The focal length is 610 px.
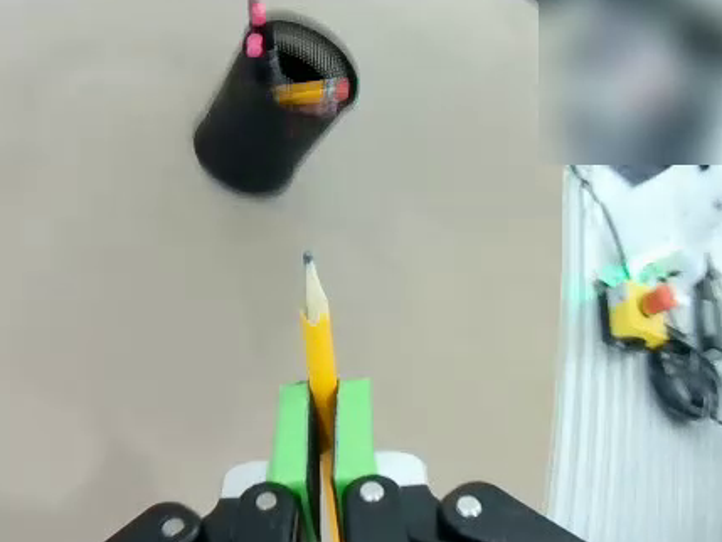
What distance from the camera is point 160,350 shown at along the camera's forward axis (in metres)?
0.35

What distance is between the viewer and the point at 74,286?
1.119 feet

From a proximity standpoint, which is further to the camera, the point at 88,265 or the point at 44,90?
the point at 44,90

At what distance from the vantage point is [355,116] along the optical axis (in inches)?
20.56

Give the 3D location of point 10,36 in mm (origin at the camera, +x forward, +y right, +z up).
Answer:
(377, -258, 175)

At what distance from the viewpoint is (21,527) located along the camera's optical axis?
10.64 inches

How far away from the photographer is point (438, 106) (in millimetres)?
590

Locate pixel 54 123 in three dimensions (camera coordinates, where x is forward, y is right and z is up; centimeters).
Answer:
(37.3, -20.9, 10.1)

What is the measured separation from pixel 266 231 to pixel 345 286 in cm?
7.0

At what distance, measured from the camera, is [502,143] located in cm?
62.1

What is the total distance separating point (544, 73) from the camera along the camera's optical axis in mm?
753

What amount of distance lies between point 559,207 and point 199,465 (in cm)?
45.7

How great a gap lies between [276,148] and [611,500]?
1.936 feet

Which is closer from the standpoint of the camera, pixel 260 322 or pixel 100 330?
pixel 100 330

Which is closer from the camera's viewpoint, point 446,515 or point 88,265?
point 446,515

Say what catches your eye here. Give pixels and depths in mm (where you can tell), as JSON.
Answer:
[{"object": "pencil", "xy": [317, 332]}, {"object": "pen holder", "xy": [271, 113], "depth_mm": 359}]

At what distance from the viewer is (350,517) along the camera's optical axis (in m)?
0.10

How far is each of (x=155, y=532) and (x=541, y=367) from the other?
461 mm
